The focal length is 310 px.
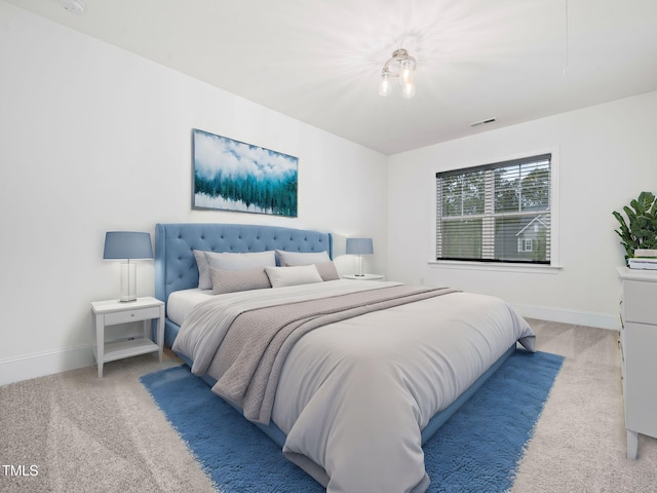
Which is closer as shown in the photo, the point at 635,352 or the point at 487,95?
the point at 635,352

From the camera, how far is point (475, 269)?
4.57 m

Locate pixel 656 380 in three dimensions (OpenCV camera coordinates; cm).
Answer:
(148, 60, 139)

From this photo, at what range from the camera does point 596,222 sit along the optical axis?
141 inches

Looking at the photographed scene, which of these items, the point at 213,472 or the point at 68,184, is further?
the point at 68,184

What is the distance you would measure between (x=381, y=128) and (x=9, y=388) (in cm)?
449

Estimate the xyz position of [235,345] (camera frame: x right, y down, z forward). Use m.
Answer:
(-0.53, 0.56, 1.75)

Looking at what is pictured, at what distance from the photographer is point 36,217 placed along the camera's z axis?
227 centimetres

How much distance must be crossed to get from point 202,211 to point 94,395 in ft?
6.02

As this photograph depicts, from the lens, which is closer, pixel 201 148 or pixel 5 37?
pixel 5 37

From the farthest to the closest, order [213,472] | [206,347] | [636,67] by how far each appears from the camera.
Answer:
[636,67] > [206,347] > [213,472]

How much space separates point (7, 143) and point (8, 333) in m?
1.34

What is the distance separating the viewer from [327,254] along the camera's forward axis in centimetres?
425

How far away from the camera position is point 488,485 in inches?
49.5

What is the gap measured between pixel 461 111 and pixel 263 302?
3315 millimetres

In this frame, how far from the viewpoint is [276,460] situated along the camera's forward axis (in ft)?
4.57

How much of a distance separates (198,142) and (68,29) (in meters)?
1.20

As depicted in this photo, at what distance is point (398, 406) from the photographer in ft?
3.77

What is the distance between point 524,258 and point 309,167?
318 cm

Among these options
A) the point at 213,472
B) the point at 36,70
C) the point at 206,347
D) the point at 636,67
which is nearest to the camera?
the point at 213,472

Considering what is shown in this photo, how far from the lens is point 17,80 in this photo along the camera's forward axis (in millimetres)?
2211

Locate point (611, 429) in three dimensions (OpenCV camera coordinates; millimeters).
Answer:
(1522, 986, 1655)

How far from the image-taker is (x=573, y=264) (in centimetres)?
376
